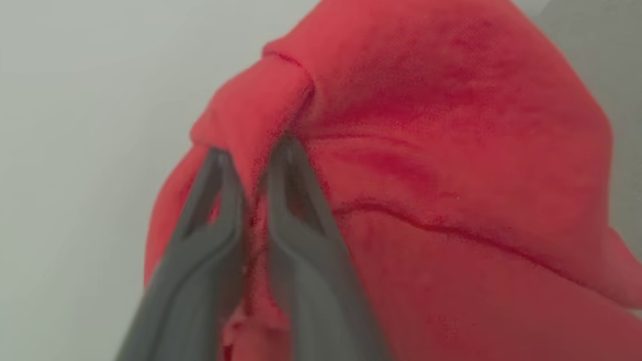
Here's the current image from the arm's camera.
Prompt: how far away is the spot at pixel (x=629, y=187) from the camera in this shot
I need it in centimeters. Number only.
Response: 44.7

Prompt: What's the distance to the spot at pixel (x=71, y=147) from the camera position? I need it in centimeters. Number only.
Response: 44.0

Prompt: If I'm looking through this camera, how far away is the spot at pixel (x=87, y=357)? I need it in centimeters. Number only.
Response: 56.6

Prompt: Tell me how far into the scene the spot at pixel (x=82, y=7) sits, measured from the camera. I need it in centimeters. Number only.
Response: 38.6

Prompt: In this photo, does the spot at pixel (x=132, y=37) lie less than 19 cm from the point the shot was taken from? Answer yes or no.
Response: No.

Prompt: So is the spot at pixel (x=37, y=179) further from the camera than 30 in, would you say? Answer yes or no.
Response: No.

